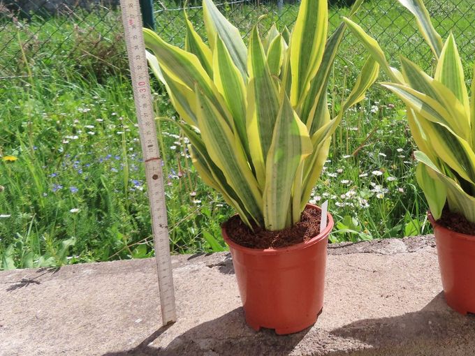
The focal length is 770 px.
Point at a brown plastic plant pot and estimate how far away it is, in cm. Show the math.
Location: (281, 283)
Edges: (246, 323), (332, 217)
Span in the image = √((332 - 246)² + (323 - 217)²) = 136 px
True span ≈ 14.9 cm
Distance = focal length · true span / span in the image = 770 · 14.9 / 136 = 84.4 cm
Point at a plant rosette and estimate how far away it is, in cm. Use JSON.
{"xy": [264, 137], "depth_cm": 81.1}
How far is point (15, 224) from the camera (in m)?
1.116
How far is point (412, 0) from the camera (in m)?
0.849
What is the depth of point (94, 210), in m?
1.146
